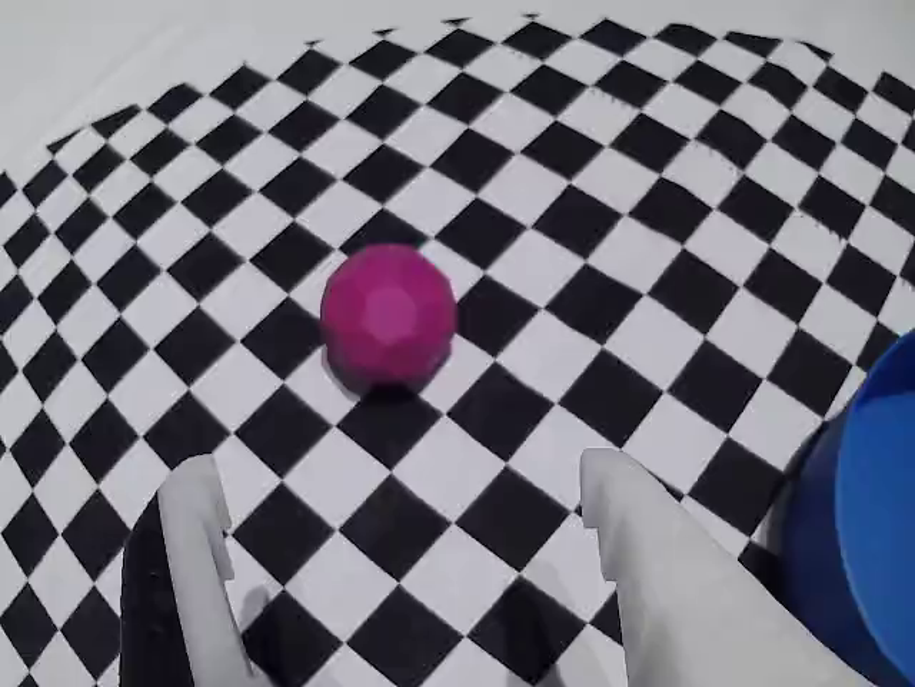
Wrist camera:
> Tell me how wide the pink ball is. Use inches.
1.3 inches
